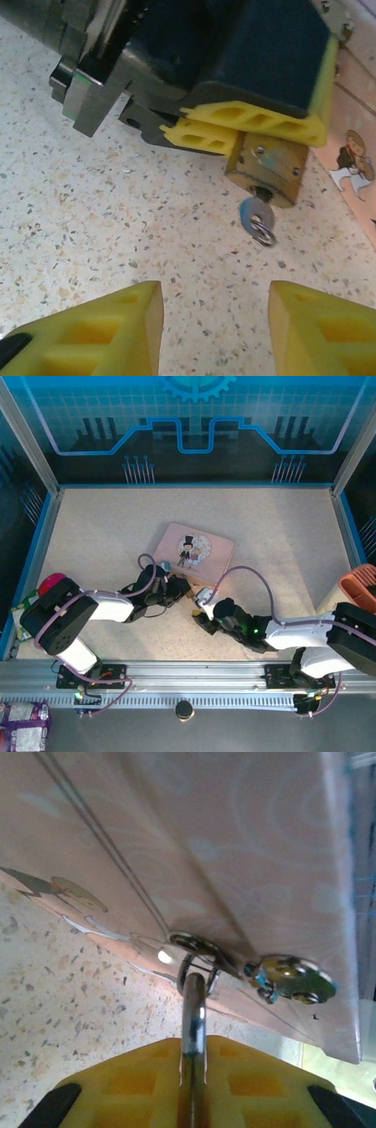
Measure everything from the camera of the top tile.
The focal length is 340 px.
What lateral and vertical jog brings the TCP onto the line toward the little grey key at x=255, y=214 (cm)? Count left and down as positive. (-1.5, -0.5)
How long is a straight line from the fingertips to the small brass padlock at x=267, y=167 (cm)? 4.9
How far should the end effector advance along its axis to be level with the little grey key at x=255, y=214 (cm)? 3.5
